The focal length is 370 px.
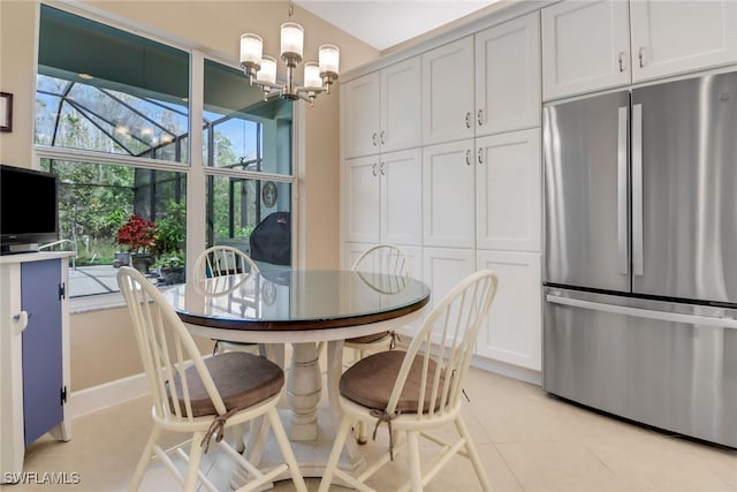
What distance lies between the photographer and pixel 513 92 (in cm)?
250

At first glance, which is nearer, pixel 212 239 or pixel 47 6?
pixel 47 6

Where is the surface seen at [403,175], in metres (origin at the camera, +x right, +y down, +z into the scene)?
(0.30, -0.60, 3.16)

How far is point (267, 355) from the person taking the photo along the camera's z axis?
5.30 feet

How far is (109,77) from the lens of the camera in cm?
236

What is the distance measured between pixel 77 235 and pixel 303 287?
1.55 m

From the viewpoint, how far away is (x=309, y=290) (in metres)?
1.65

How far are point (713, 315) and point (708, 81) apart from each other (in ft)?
3.60

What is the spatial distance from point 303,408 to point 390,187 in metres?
2.06

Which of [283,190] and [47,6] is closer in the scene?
[47,6]

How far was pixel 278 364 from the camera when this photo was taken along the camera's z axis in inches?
60.2

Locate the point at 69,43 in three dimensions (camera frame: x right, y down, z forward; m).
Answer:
(-1.76, -1.19, 2.19)

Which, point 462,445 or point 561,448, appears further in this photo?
point 561,448

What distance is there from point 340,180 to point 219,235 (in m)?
1.31

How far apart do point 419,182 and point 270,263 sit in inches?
59.5

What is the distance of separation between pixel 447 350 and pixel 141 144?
2.62 m

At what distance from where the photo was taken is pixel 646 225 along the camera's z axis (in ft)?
6.31

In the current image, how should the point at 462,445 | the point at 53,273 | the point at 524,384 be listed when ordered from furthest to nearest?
the point at 524,384 → the point at 53,273 → the point at 462,445

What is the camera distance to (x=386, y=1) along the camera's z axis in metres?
3.26

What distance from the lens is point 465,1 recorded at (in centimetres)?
329

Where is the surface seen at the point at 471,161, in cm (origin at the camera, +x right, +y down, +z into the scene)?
(75, -61, 272)

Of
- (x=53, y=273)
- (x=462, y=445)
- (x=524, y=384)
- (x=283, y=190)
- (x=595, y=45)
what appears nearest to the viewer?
(x=462, y=445)

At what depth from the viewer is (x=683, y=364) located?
183cm
